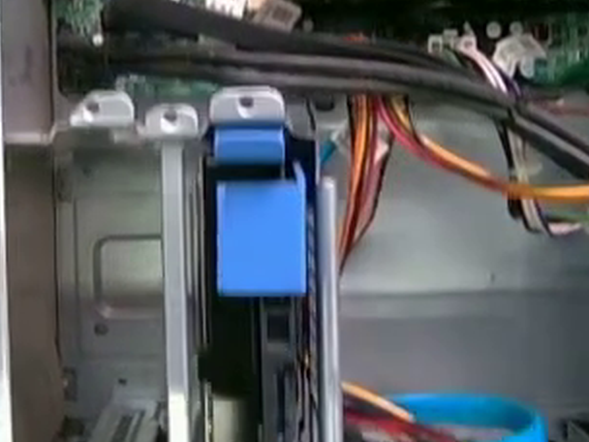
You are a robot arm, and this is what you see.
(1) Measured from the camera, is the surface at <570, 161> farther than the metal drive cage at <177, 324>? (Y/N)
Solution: Y
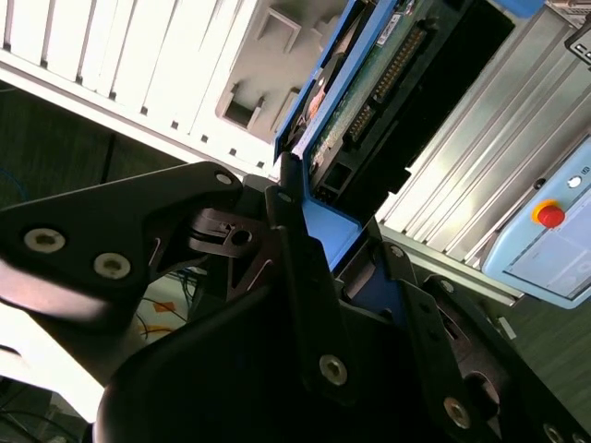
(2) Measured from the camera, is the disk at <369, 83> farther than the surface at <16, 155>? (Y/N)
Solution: N
